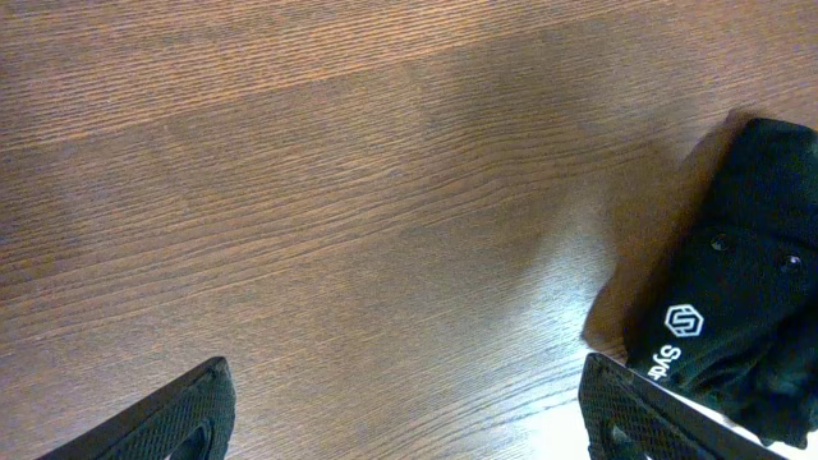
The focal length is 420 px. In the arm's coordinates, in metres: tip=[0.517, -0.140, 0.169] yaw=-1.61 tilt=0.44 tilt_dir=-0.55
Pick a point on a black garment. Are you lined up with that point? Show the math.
Black garment: at (725, 344)
Where the gripper would land: (348, 262)
Error right in the picture ~ 0.264 m
Error up in the picture ~ -0.061 m
Picture right, in the arm's axes = (cos(yaw), sin(yaw)) = (cos(-1.61), sin(-1.61)) = (-0.039, -0.999)
Picture up, in the arm's axes = (-sin(yaw), cos(yaw)) = (0.999, -0.039)
Move = error right * picture right + error up * picture up = 0.264 * (-0.039, -0.999) + (-0.061) * (0.999, -0.039) = (-0.071, -0.261) m
Goal = tip + move = (0.517, -0.140) + (-0.071, -0.261) = (0.446, -0.401) m
Length of the move = sqrt((-0.071)**2 + (-0.261)**2) = 0.270 m
Lined up (within 0.02 m)? 0.270 >= 0.02, so no
